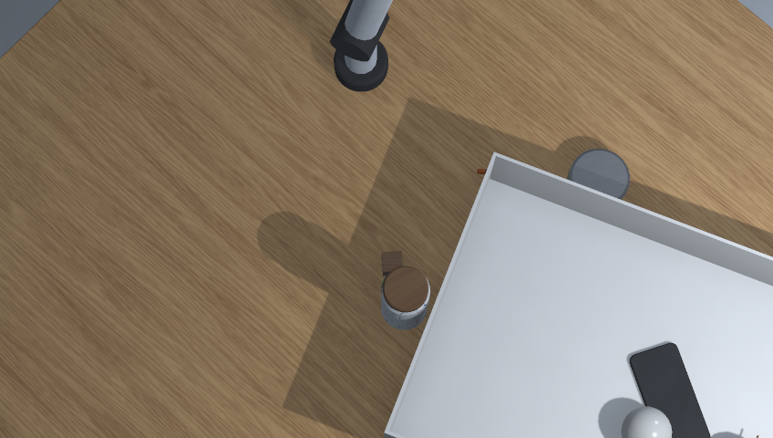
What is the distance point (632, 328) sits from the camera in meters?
1.968

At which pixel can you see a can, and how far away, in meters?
(601, 172), 1.986 meters

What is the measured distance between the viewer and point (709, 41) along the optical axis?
2.068 meters

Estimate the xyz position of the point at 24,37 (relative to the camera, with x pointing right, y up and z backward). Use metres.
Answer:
(-0.525, 0.262, -2.067)

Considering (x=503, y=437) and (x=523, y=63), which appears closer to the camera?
(x=503, y=437)

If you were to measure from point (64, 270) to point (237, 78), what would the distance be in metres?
0.367

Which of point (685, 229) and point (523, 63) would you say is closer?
point (685, 229)

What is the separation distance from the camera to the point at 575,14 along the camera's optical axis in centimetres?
207.8

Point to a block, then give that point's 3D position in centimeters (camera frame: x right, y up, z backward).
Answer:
(391, 261), at (0.7, -5.8, -196.3)

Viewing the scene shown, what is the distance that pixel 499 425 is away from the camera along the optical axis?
193.6cm

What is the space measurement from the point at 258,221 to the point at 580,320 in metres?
0.470

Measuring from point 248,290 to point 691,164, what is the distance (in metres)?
0.651

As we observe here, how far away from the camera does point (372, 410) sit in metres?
1.944

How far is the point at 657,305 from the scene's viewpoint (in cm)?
197.5

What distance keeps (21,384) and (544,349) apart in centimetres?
71.9

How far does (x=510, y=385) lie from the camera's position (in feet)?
6.395

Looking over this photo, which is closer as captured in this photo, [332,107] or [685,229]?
[685,229]

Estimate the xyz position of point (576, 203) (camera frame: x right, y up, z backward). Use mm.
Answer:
(262, 22, -1966)

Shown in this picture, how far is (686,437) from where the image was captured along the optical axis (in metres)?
1.925
